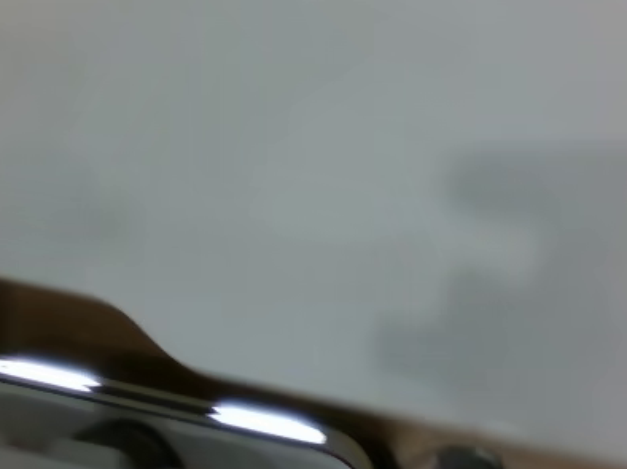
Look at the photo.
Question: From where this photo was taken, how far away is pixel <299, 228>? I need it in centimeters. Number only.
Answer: 44.7

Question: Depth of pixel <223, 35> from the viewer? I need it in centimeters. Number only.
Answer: 44.5

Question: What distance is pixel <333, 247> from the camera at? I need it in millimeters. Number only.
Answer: 446

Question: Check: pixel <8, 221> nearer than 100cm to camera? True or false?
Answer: True.

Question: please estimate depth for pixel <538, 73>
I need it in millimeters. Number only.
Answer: 432

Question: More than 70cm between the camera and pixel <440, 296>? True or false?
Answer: False.

